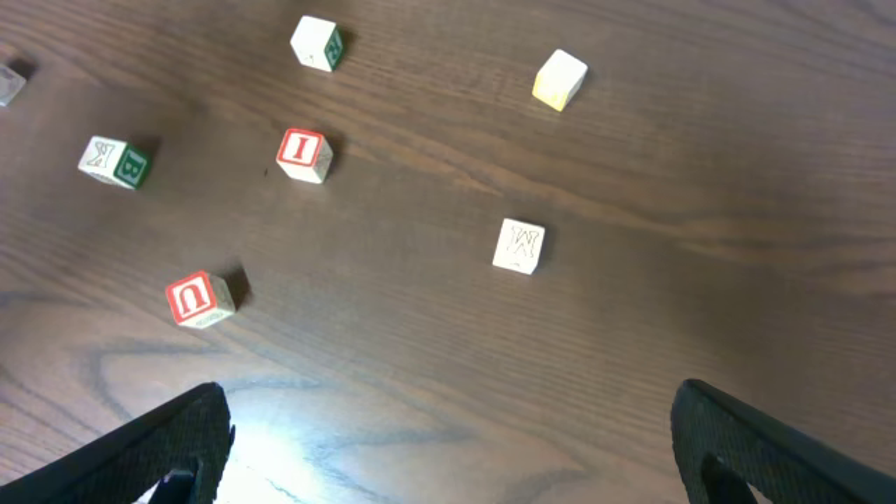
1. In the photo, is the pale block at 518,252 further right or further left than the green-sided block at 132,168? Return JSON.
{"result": "right"}
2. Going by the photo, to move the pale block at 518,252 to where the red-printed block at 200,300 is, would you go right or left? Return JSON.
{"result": "left"}
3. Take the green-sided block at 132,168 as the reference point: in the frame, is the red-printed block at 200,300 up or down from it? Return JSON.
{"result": "down"}
